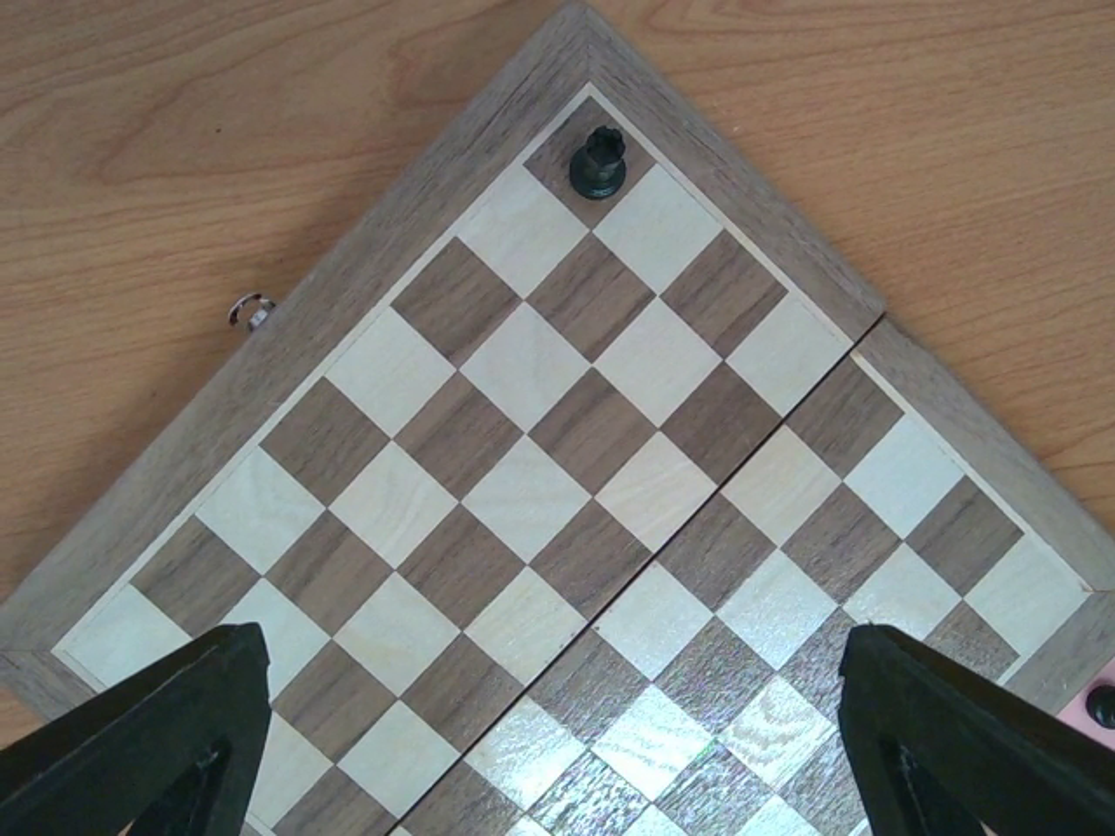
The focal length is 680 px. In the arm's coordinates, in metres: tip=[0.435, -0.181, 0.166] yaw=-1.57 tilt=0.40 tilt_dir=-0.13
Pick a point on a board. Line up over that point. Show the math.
Board: at (560, 483)
Spot straight below the gripper: (534, 515)
Error right in the image ~ 0.008 m
Error up in the image ~ 0.010 m
Image right, in the arm's axes = (cos(yaw), sin(yaw)) = (cos(-1.57), sin(-1.57)) = (0.001, -1.000)
Image up, in the arm's axes = (-sin(yaw), cos(yaw)) = (1.000, 0.001)
Move = error right * image right + error up * image up = 0.008 * (0.001, -1.000) + 0.010 * (1.000, 0.001) = (0.010, -0.008) m
Goal = tip + move = (0.435, -0.181) + (0.010, -0.008) = (0.445, -0.189) m
Length of the move = sqrt(0.010**2 + (-0.008)**2) = 0.013 m
Lined up already (within 0.02 m)? 0.013 < 0.02, so yes
